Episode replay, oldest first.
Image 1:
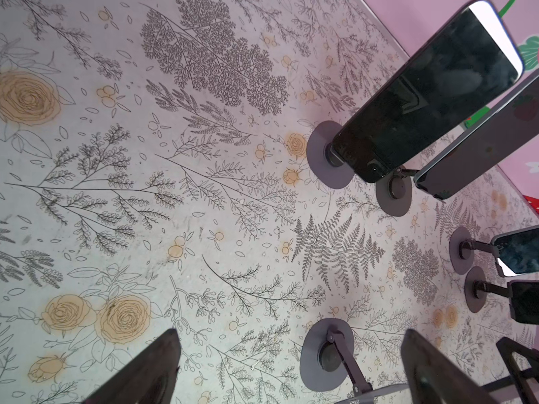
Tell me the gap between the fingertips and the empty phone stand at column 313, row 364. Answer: about 9.0 in
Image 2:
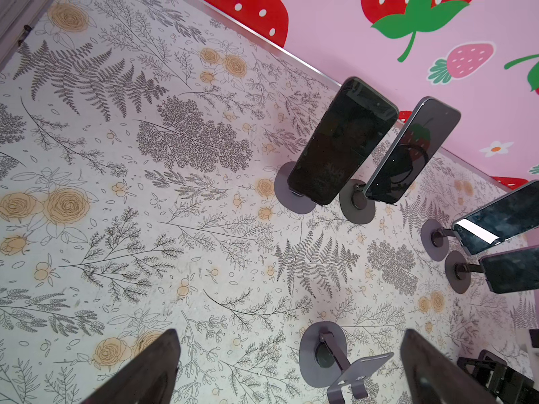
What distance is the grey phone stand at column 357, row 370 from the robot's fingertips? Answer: about 8.6 in
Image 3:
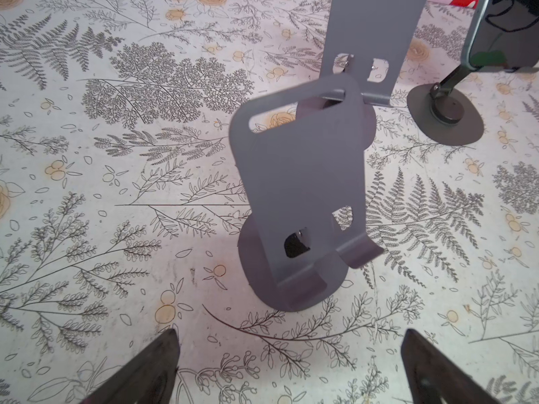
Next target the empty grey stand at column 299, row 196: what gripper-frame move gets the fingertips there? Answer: 0.2 in right, 1.9 in up and 1.2 in forward
